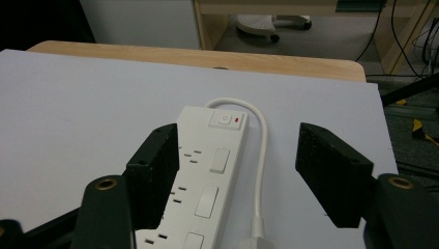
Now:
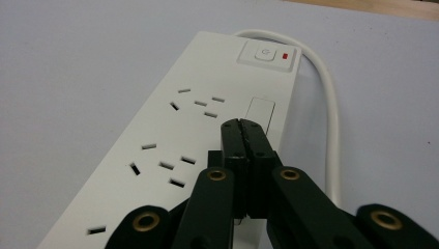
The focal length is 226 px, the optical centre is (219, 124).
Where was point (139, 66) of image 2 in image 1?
[148, 131]
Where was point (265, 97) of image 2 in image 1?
[224, 147]
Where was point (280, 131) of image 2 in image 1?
[231, 168]
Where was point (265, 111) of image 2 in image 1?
[224, 156]
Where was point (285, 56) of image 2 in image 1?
[236, 120]
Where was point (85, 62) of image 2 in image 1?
[112, 131]
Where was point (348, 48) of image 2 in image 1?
[283, 104]
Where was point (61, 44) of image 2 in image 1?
[93, 119]
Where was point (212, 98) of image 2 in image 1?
[194, 151]
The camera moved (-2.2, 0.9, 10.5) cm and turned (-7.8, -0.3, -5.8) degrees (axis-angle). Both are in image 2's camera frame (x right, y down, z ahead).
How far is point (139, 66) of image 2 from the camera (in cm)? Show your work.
In image 1: (148, 131)
Lens distortion: small
Corrected for the turn = (148, 131) rotated by (7.8, 0.3, 5.8) degrees = (150, 93)
Disparity in y = 93 - 66 = 27 px
Pixels from centre = 93 - 124 = -31 px
Depth = (focal length · move down - pixels from centre · move ahead) / disparity = (226 · 0.9 - (-31) · 10.5) / 27 = (203.4 - (-325.5)) / 27 = 528.9 / 27 = 19.6 cm
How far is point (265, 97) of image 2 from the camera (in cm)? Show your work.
In image 1: (224, 147)
Lens distortion: small
Corrected for the turn = (224, 147) rotated by (7.8, 0.3, 5.8) degrees = (224, 117)
Disparity in x = 224 - 265 = -41 px
Pixels from centre = 224 - 219 = 5 px
Depth = (focal length · move right - pixels from centre · move ahead) / disparity = (226 · (-2.2) - 5 · 10.5) / (-41) = (-497.2 - 52.5) / (-41) = -549.7 / (-41) = 13.4 cm
